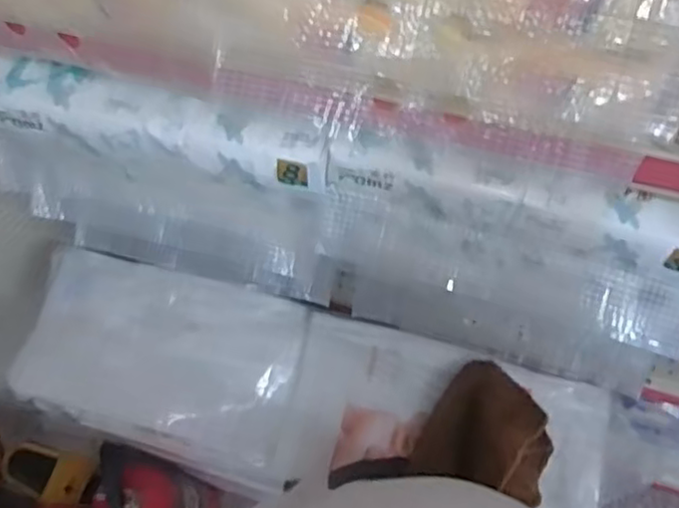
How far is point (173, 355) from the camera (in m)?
0.847
